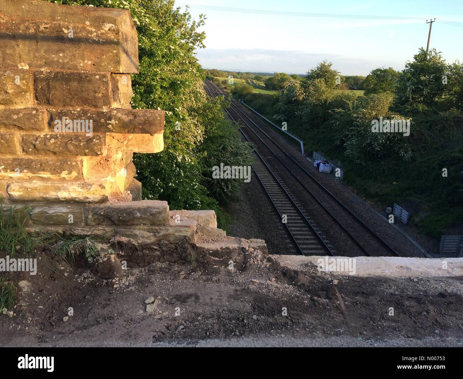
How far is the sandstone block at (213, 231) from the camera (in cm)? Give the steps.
Edge pixels: (196, 230), (226, 233)
True size: about 35.7 cm
Apparent size = sqrt((226 - 196)^2 + (233 - 230)^2) = 30 px
Focal length: about 360 px
Depth = focal length * true size / apparent size = 360 * 35.7 / 30 = 428.4 cm
